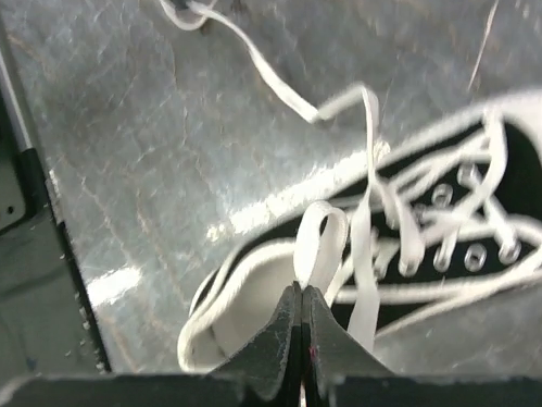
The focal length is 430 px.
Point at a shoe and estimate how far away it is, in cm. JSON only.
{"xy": [525, 185], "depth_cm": 19.1}
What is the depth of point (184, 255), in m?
0.288
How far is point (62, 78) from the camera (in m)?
0.319
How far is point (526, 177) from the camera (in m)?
0.192
